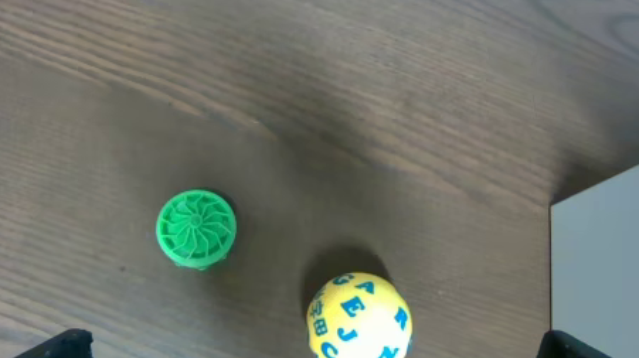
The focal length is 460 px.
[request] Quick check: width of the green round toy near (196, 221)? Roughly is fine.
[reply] About 5 cm.
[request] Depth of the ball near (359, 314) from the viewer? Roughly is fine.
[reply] Approximately 26 cm.
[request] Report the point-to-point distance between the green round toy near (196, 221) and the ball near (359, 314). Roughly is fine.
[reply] About 12 cm, straight-line.
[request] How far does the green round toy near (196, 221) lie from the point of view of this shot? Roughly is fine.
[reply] The depth is 30 cm.
